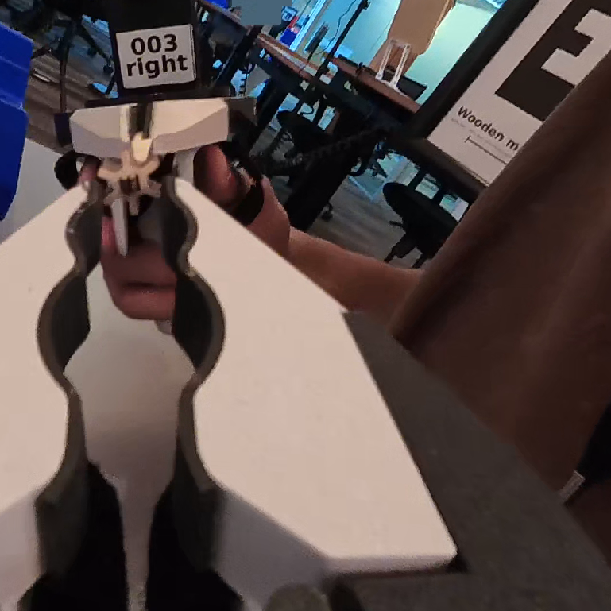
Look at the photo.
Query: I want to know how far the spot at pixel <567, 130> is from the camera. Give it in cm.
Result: 35cm
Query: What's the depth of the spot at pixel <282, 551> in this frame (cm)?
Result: 7cm
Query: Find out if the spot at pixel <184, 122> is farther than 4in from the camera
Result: yes
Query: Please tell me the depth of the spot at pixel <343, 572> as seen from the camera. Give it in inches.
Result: 3in
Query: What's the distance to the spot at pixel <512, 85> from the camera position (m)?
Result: 0.64m
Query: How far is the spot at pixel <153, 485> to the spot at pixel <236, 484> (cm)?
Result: 27cm
